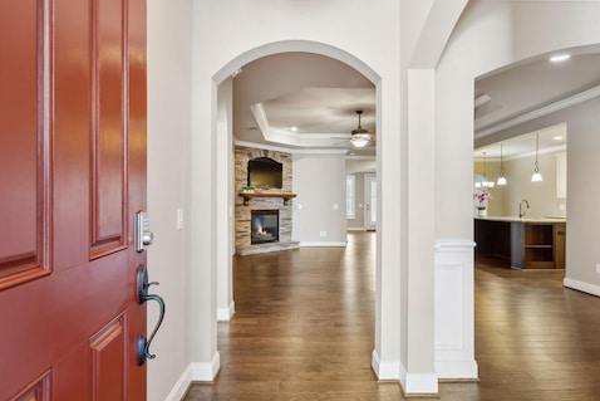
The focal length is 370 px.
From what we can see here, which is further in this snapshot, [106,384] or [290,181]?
[290,181]

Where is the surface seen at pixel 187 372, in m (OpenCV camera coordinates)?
(-0.74, 1.13, 2.40)

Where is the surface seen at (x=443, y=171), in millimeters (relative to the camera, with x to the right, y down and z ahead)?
(1010, -201, 2598)

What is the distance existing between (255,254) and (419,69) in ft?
21.7

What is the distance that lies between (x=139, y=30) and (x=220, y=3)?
5.54ft

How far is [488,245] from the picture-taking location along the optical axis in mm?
7902

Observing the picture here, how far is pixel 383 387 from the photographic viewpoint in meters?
2.40

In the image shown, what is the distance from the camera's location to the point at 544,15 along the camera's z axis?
2.61 metres

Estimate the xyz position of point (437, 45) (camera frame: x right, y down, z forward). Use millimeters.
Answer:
(814, -912, 2207)

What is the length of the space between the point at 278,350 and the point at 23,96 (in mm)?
2763

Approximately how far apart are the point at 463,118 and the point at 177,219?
2.06 metres

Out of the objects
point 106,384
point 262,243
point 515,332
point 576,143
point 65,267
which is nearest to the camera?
point 65,267

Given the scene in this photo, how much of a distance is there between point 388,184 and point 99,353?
6.73ft

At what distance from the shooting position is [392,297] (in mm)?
2504

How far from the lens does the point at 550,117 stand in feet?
18.3

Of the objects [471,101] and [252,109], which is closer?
[471,101]

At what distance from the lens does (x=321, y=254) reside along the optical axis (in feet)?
27.4

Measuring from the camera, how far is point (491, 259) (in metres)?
7.57

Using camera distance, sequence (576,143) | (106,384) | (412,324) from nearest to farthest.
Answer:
1. (106,384)
2. (412,324)
3. (576,143)

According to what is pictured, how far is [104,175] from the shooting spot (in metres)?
0.88

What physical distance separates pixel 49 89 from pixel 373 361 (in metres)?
2.58

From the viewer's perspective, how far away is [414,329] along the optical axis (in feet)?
7.65
